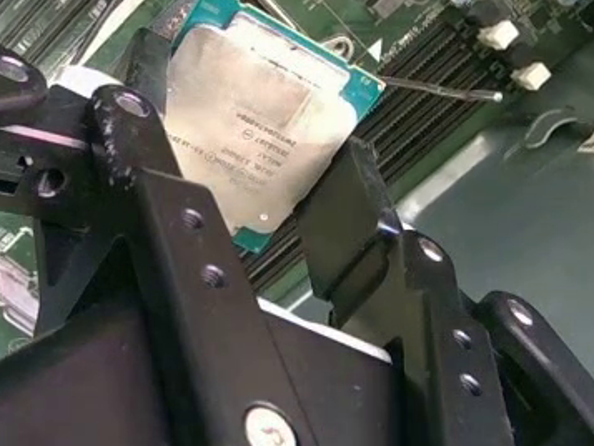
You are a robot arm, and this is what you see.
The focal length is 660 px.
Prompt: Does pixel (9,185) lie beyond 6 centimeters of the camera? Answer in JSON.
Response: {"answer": true}

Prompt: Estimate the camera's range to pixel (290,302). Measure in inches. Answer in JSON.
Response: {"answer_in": 11}

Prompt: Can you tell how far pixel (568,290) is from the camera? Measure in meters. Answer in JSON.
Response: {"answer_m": 0.20}

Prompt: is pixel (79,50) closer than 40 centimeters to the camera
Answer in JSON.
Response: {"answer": true}

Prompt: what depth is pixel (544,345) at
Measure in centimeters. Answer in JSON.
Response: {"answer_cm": 12}

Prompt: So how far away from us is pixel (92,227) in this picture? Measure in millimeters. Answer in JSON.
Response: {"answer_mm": 98}

